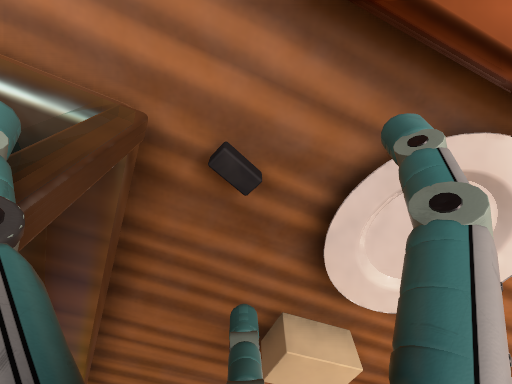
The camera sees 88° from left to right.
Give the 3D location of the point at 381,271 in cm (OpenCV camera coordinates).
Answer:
(16.6, 10.5, 34.8)

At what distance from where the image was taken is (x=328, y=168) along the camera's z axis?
0.916ft

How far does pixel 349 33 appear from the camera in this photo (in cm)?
21.9

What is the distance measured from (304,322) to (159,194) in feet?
0.924

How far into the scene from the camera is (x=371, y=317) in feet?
1.325

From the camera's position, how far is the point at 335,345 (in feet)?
1.252

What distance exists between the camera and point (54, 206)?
0.354 ft

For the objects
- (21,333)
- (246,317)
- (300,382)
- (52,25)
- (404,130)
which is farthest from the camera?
(300,382)

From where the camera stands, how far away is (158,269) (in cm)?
34.8

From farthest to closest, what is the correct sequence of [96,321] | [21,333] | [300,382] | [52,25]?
[300,382] > [96,321] > [52,25] > [21,333]

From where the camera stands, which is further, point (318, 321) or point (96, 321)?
point (318, 321)

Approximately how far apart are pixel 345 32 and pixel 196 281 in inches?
13.00

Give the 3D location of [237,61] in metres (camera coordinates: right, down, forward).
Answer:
(-0.016, -0.113, 0.228)

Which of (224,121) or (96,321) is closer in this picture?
(224,121)

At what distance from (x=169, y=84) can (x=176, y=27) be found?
0.148 ft

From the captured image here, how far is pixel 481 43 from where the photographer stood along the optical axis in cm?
19.0

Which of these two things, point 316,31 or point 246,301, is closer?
point 316,31

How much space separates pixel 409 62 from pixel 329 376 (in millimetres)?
401

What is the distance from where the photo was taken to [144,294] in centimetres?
37.1

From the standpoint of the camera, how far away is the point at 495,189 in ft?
0.933

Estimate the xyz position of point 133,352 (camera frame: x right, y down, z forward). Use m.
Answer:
(-0.205, 0.269, 0.441)

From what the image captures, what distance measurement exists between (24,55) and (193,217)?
208 millimetres

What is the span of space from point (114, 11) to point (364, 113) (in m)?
0.230
